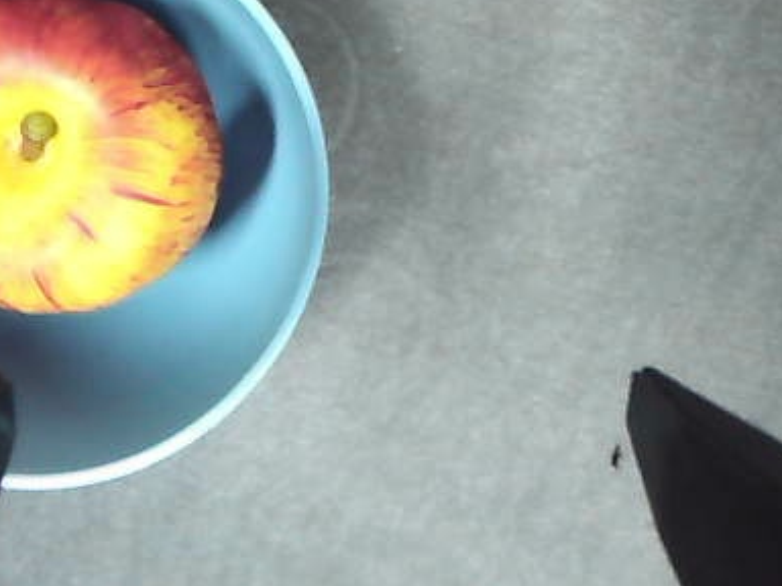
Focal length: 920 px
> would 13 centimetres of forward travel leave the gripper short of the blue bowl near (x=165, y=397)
No
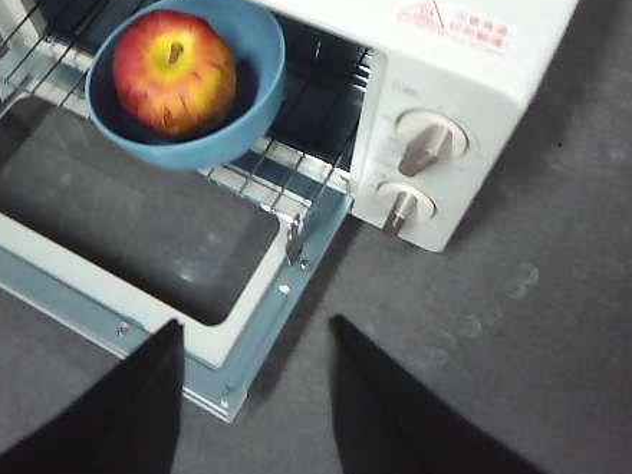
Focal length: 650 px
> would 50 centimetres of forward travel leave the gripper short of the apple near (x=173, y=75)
No
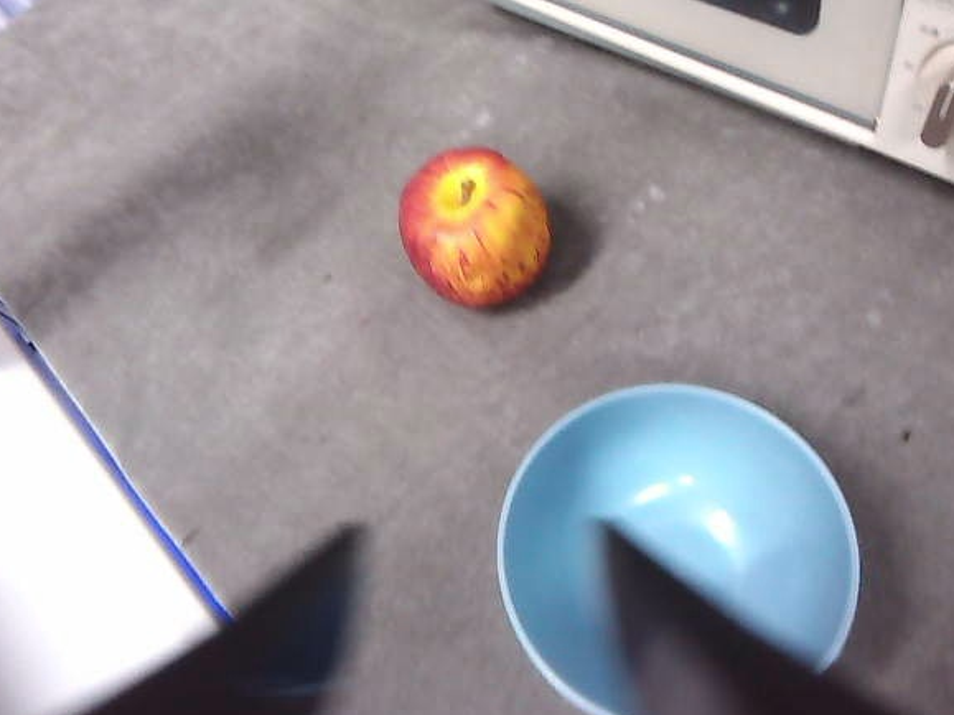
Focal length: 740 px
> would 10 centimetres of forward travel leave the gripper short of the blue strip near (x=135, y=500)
Yes
